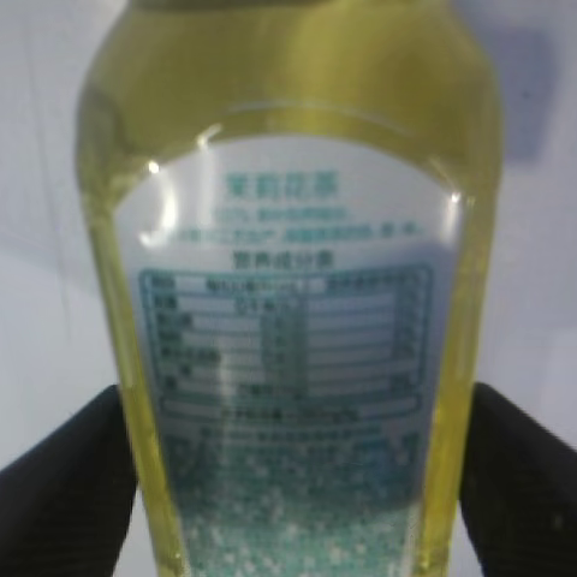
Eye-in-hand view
(1) How far must the fingertips go to be at the bottle at (x=290, y=156), in inches? Leave out the unit.
Solution: 2.8
